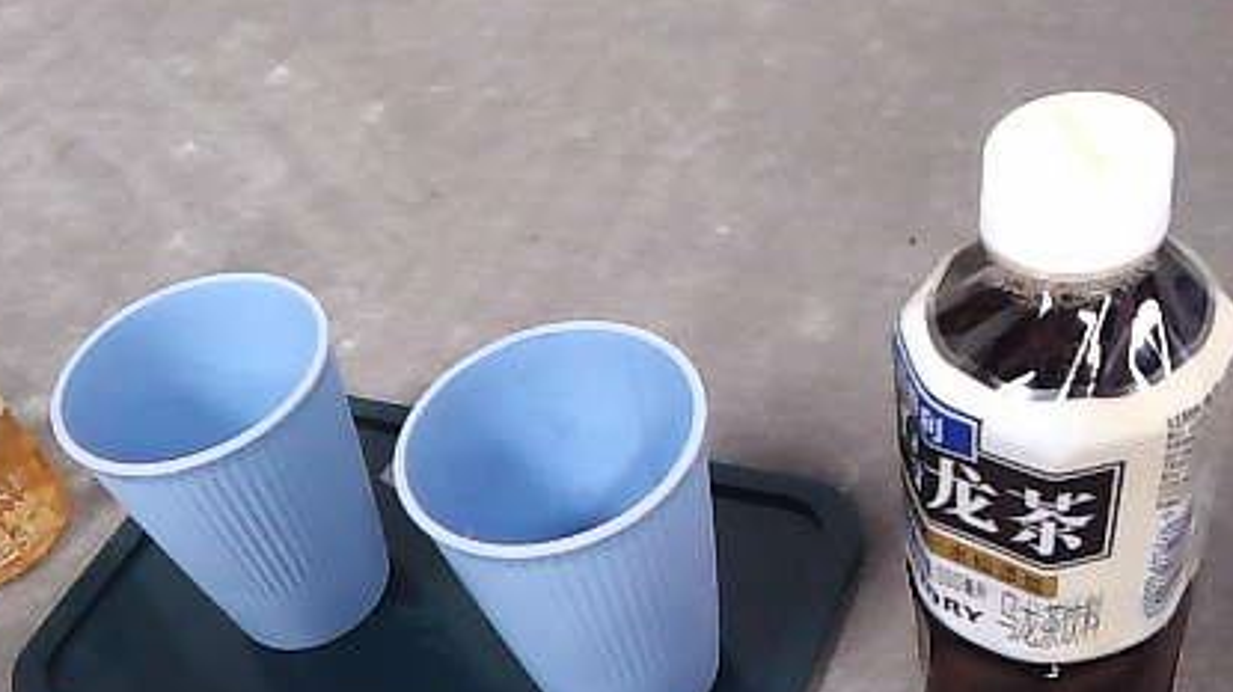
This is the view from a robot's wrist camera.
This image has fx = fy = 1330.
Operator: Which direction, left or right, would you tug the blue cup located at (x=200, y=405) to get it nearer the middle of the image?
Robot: right
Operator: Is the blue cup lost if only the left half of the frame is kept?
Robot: no
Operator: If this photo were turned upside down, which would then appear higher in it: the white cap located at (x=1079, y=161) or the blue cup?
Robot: the blue cup
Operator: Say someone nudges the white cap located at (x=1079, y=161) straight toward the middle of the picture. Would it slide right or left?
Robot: left
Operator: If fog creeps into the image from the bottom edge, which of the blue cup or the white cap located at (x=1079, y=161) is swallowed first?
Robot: the blue cup
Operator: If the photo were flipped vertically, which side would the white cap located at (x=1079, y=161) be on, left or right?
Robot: right
